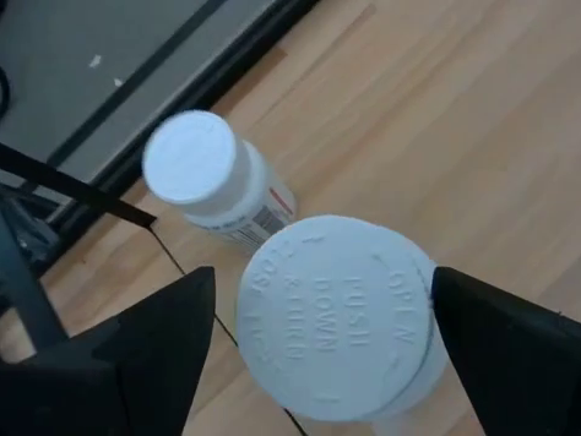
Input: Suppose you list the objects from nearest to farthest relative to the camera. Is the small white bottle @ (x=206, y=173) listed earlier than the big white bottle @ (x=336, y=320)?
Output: no
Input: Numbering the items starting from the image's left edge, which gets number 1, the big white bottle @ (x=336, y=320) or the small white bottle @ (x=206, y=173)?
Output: the small white bottle
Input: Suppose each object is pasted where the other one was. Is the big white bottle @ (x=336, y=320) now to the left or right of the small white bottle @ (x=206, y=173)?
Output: left
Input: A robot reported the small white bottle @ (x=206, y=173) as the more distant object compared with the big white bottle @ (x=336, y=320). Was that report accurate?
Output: yes
